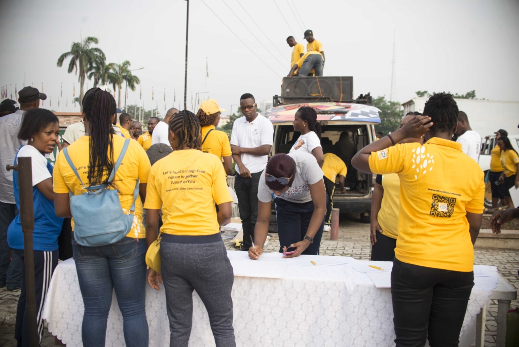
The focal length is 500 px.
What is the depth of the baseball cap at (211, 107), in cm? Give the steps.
Edges: (199, 107), (225, 110)
Real size ≈ 22.2 cm
Apparent size = √((225 - 199)² + (110 - 107)²) = 26 px
Distance = focal length × real size / apparent size = 500 × 22.2 / 26 = 426.9 cm
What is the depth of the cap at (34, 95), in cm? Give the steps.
Edges: (18, 100), (46, 95)
Real size ≈ 23.2 cm
Apparent size = √((46 - 18)² + (100 - 95)²) = 28 px
Distance = focal length × real size / apparent size = 500 × 23.2 / 28 = 414.3 cm
